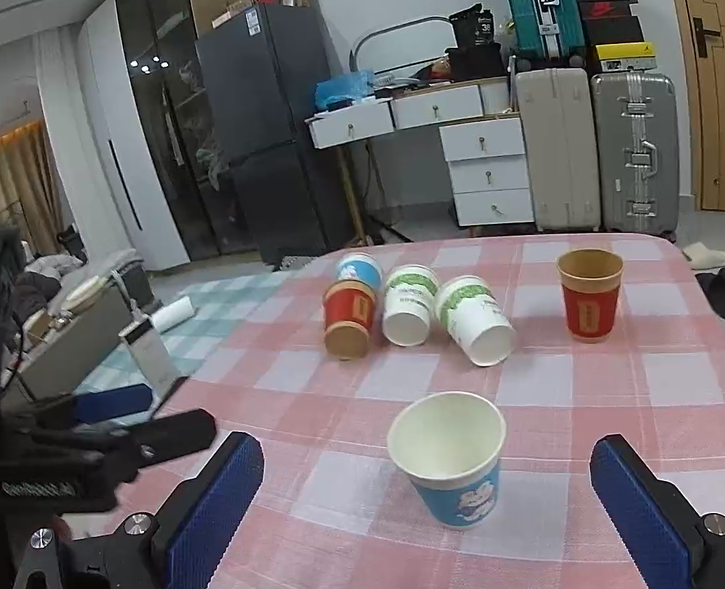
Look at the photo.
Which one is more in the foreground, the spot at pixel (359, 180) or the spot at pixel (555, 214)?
spot at pixel (555, 214)
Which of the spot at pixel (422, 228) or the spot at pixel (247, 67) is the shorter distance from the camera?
spot at pixel (247, 67)
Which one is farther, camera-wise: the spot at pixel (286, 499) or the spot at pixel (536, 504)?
spot at pixel (286, 499)
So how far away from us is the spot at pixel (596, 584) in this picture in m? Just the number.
0.17
